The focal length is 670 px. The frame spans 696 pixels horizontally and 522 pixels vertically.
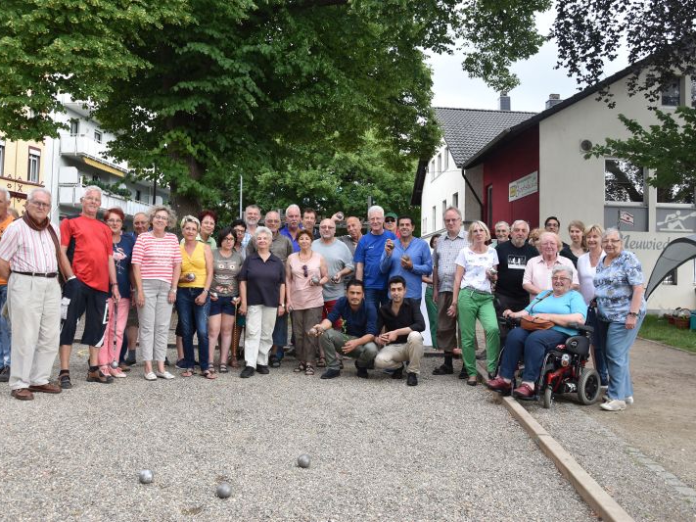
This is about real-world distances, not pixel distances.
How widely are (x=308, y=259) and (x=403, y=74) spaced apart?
348 inches

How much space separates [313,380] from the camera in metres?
8.10

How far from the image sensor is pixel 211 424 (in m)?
5.71

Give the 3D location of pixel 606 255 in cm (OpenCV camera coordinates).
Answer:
(279, -6, 728)

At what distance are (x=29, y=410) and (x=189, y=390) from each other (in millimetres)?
1680

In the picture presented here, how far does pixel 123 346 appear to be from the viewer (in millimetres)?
8721

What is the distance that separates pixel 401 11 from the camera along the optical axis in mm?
12482

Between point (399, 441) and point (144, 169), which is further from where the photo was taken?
point (144, 169)

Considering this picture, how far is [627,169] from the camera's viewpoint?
21968mm

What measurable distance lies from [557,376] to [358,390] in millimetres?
2155

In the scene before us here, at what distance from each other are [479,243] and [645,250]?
51.6ft

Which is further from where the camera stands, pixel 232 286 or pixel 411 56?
pixel 411 56

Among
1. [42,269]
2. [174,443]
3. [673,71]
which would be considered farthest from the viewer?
[673,71]

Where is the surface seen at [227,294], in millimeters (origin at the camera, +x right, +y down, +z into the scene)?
(-1499, 415, 8294)

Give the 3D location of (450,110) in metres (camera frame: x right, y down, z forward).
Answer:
(5.26, -7.72, 34.32)

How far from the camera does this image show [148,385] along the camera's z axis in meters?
7.34

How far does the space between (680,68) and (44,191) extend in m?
11.3

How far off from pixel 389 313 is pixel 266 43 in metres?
7.66

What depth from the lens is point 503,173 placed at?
25315mm

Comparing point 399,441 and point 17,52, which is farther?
point 17,52

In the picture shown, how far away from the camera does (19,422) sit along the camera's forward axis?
18.0 ft

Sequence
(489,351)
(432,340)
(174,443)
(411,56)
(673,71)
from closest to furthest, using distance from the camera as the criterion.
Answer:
(174,443) < (489,351) < (432,340) < (673,71) < (411,56)

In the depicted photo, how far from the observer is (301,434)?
554cm
